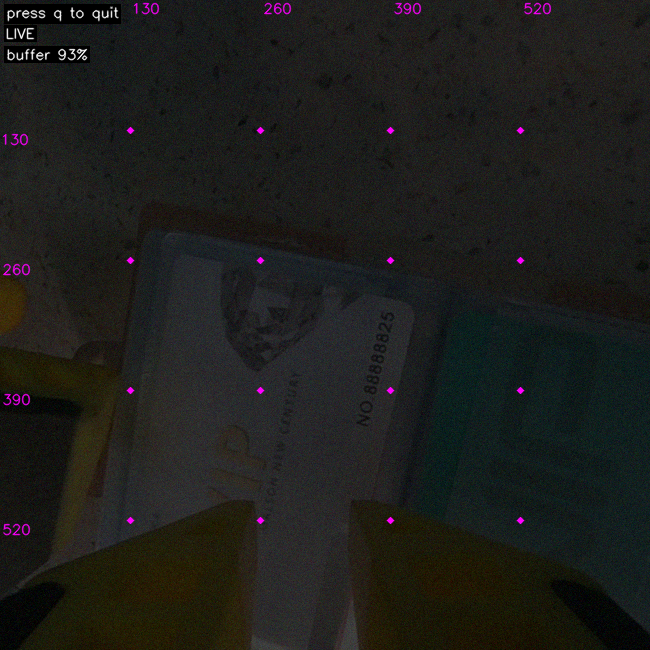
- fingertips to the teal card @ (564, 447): 5 centimeters.
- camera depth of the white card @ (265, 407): 11 centimeters.
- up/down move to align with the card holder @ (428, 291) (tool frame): 3 centimeters up.
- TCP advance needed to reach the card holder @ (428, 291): 3 centimeters.
